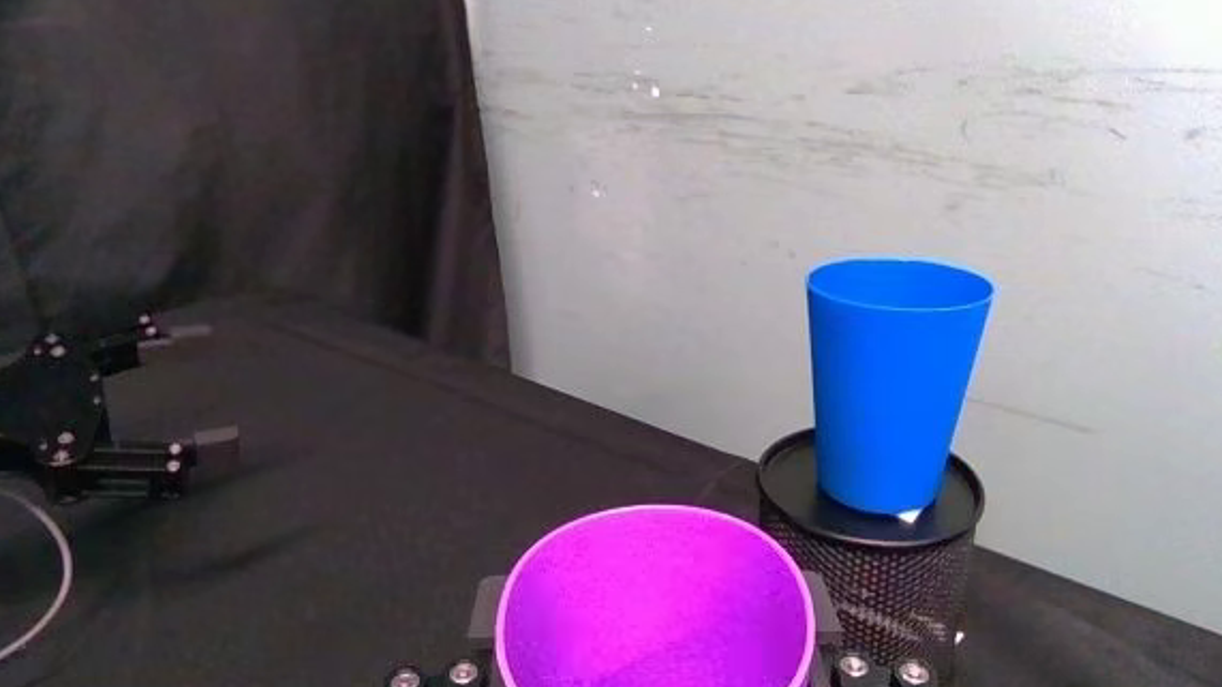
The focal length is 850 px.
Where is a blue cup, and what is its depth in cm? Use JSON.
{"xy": [897, 324], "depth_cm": 27.0}
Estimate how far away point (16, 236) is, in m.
0.715
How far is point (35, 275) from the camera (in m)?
0.730
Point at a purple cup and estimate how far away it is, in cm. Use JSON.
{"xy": [655, 623], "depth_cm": 17.2}
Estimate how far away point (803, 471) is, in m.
0.333
